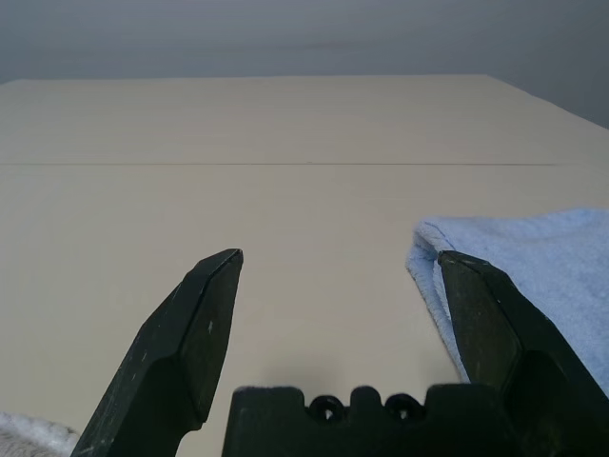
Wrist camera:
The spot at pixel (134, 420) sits 6.6cm from the camera.
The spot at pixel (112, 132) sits 53.3cm from the camera.
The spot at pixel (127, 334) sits 19.3cm from the camera.
